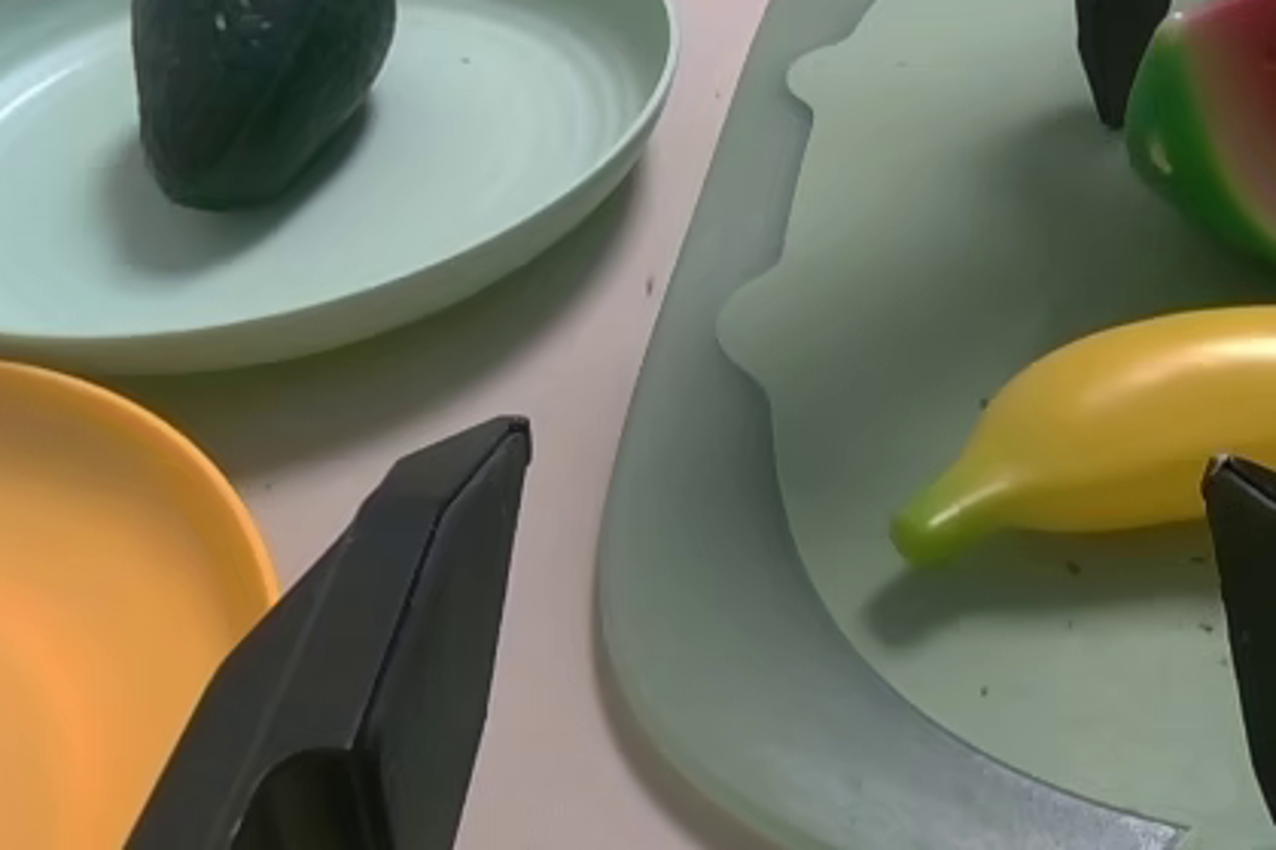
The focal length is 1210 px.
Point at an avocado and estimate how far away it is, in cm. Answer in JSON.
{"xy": [266, 13], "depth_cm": 26.5}
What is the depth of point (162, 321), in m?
0.256
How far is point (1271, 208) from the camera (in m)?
0.231
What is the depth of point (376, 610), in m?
0.091
